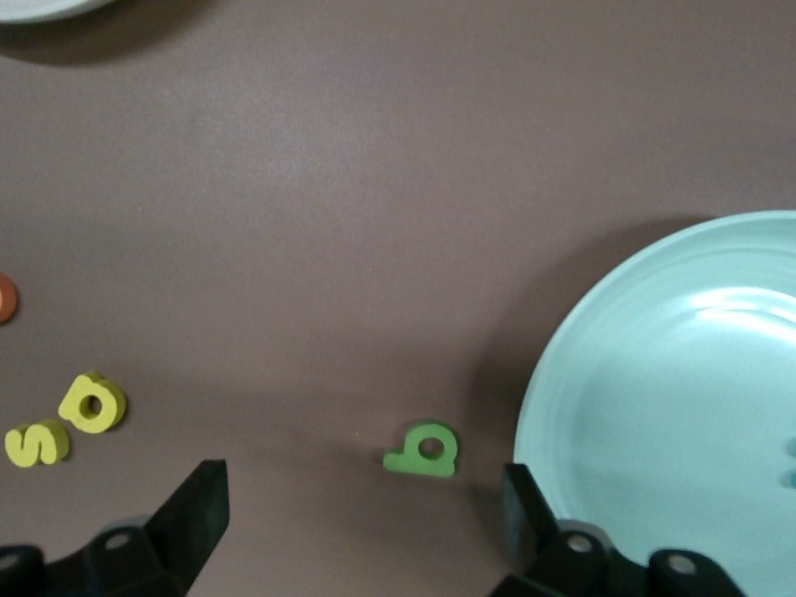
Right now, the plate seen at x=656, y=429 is thirteen centimetres from the gripper tips.
